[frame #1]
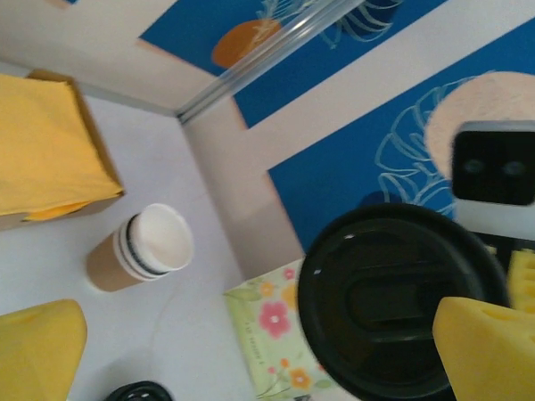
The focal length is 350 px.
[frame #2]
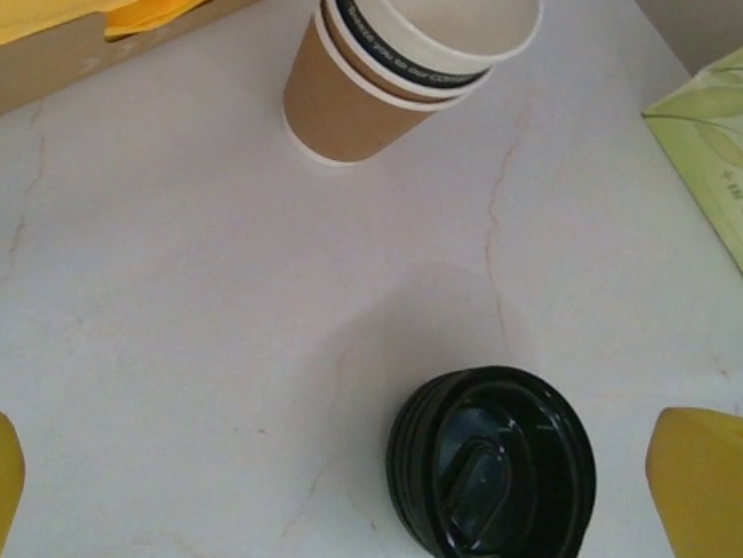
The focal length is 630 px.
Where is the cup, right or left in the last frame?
right
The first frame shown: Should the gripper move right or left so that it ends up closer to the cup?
left
